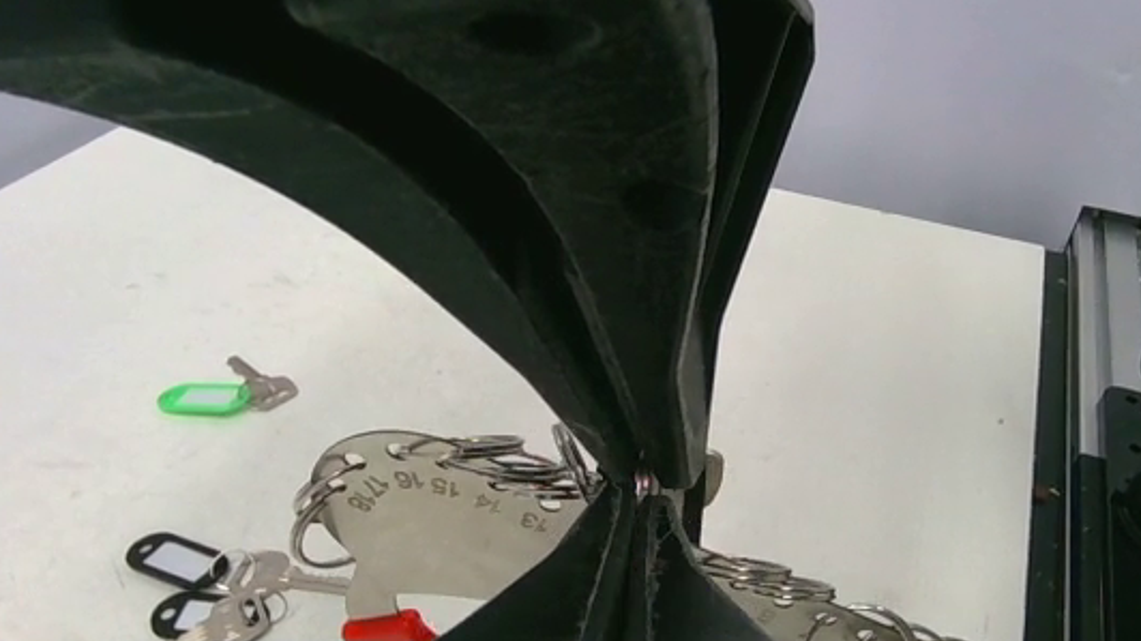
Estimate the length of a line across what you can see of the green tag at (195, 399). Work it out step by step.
Physical size: about 4.9 cm
Endpoints: (159, 399), (249, 399)
Size in the image = 249 - 159 = 90 px
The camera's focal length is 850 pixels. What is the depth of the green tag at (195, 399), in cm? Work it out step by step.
Distance = focal length * physical size / size in the image = 850 * 4.9 / 90 = 46.3 cm
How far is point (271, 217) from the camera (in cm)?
57.2
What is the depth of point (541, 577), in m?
0.101
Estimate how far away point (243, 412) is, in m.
0.437
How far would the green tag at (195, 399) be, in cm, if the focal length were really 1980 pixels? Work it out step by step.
Distance = focal length * physical size / size in the image = 1980 * 4.9 / 90 = 107.8 cm
